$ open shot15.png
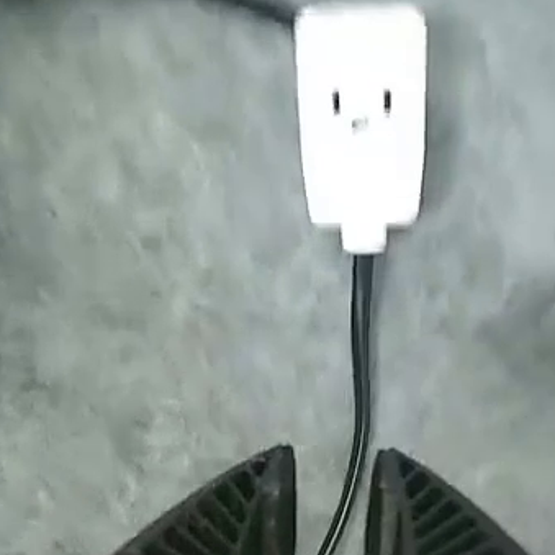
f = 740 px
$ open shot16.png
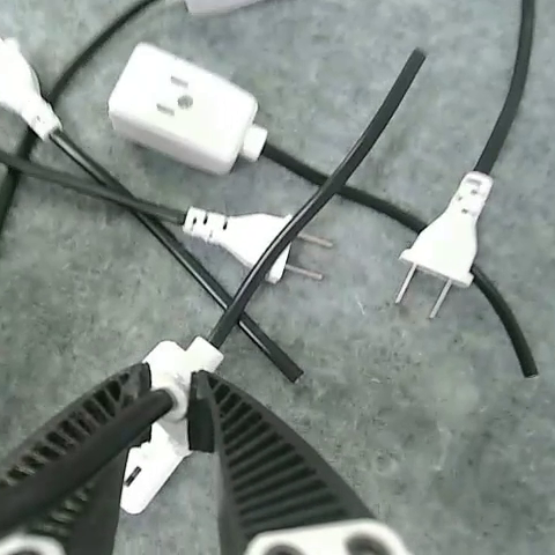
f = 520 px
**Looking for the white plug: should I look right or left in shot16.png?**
left

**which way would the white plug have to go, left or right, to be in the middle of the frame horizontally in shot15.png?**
left

